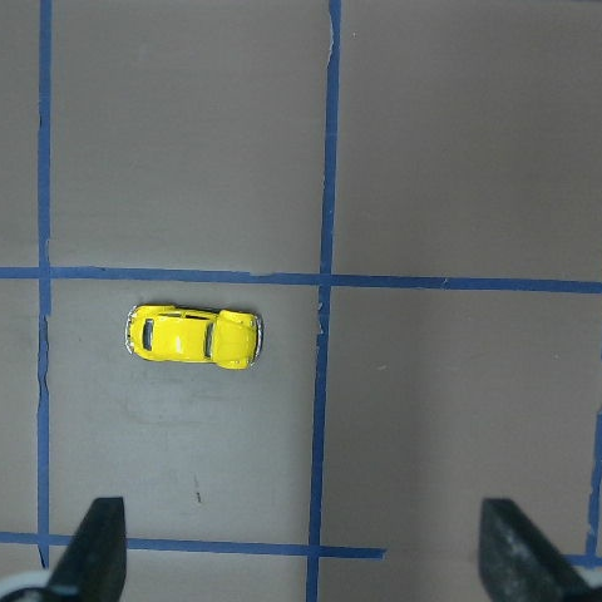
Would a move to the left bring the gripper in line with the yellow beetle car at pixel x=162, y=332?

yes

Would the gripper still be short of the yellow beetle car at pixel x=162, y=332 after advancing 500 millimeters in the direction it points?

no

